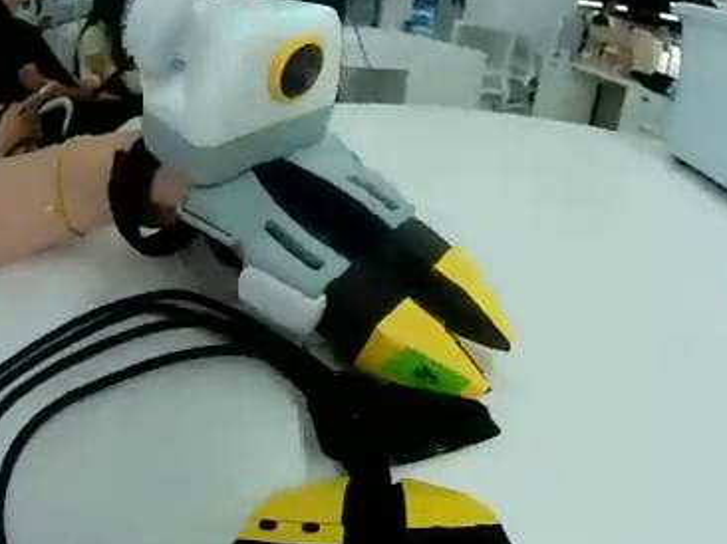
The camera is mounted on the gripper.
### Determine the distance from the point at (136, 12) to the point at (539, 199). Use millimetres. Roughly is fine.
about 318 millimetres

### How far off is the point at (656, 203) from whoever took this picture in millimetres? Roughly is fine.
about 362 millimetres

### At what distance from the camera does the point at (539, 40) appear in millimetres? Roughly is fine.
about 3769 millimetres

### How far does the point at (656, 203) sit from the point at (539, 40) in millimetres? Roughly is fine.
about 4474 millimetres

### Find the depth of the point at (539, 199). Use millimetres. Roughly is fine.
about 331 millimetres

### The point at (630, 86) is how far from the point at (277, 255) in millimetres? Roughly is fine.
about 3262 millimetres

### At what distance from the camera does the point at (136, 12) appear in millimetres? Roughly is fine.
about 115 millimetres

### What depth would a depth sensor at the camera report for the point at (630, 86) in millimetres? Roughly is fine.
about 2387 millimetres

